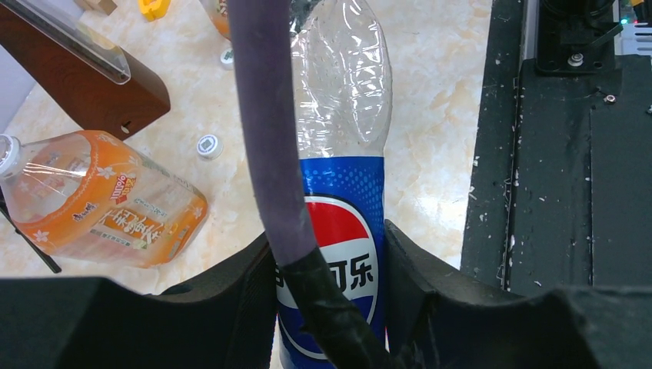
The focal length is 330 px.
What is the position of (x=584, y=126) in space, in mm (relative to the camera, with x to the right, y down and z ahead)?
(247, -57, 320)

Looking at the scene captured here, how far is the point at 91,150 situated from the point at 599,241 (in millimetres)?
419

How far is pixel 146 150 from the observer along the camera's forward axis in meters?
0.444

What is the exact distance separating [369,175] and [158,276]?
346 millimetres

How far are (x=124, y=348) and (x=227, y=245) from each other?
338 millimetres

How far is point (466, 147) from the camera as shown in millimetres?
344

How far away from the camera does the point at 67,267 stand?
1.313 feet

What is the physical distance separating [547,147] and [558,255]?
4.19 inches

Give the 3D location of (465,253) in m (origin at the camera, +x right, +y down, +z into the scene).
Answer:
(0.124, 0.064, 0.307)

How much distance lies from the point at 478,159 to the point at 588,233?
11.3 cm

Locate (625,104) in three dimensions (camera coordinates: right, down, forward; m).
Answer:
(0.284, -0.077, 0.318)

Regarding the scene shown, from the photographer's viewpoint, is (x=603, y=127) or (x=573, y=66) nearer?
(x=603, y=127)

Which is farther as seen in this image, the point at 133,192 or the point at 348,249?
the point at 133,192

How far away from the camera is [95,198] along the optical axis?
0.826 ft

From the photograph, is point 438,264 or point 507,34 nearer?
point 438,264

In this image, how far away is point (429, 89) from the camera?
0.381 metres

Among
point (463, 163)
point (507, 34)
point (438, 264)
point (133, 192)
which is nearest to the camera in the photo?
point (438, 264)

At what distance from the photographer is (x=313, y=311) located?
8.6cm

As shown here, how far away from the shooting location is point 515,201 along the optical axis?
312mm

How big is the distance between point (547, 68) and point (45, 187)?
462 mm

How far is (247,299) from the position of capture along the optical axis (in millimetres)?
85

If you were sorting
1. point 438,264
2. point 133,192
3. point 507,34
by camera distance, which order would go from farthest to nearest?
point 507,34
point 133,192
point 438,264

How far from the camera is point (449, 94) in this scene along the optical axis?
37.2 centimetres
